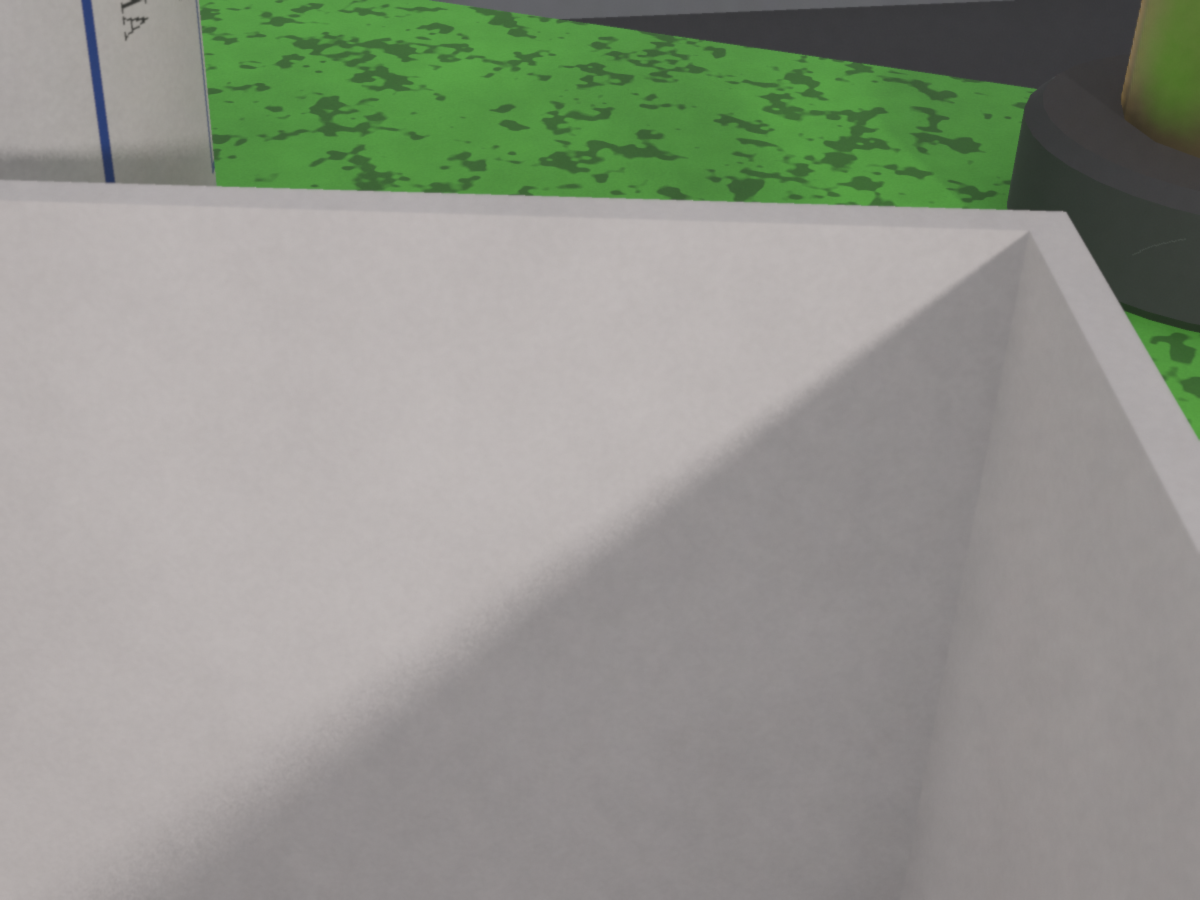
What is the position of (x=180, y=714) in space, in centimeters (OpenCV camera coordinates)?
(-4.8, 3.1, 19.2)

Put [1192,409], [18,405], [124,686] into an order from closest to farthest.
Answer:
[18,405] → [124,686] → [1192,409]

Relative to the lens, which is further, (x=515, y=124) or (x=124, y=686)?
(x=515, y=124)

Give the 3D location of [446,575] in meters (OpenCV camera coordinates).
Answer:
(-0.017, 0.014, 0.182)

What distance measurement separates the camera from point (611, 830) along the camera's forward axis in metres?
0.203

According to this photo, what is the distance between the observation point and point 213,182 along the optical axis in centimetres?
24.0

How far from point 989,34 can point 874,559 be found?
2794mm

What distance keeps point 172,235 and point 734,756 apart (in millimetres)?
89

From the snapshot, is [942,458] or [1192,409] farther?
[1192,409]

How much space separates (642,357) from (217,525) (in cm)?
5.0

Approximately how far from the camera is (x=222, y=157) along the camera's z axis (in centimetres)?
46.7

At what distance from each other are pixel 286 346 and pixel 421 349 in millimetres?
13

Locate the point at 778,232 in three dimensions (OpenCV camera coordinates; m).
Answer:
(0.017, -0.021, 0.160)

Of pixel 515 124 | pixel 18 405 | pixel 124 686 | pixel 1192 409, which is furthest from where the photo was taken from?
pixel 515 124

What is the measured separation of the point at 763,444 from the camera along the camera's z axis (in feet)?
0.567

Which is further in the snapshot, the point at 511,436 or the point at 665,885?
the point at 665,885

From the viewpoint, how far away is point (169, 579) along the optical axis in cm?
18.1

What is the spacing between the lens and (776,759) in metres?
0.197

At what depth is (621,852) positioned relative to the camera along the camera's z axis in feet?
0.672

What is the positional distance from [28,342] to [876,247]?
0.084m

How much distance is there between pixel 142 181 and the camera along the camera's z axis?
0.711 feet

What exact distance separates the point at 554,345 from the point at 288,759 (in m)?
0.064

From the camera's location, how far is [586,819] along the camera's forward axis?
20.2 centimetres
